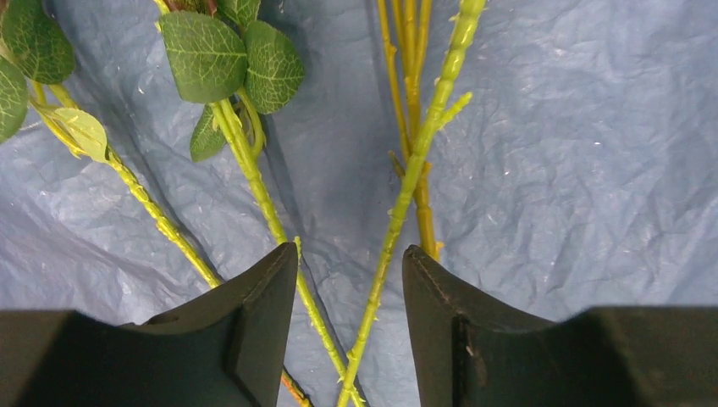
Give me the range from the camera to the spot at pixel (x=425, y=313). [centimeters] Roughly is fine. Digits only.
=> 10
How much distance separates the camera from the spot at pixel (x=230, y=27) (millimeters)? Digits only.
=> 139
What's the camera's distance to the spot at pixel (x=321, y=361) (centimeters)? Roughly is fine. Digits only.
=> 20
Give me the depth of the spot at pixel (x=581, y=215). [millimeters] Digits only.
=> 153
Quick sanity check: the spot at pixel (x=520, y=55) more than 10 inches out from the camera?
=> nope
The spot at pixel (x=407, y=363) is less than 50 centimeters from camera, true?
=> yep
